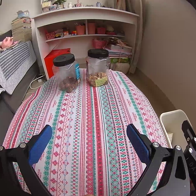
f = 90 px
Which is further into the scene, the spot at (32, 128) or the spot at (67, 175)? My answer is the spot at (32, 128).
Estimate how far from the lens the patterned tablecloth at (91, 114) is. 13.0 in, roughly.
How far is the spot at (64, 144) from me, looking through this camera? I'd say 9.5 in.
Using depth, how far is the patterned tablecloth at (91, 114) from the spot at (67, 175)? Looks like 8.7 in.
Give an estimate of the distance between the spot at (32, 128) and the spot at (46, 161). 5.4 in or so.
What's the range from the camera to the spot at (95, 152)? About 9.2 in.
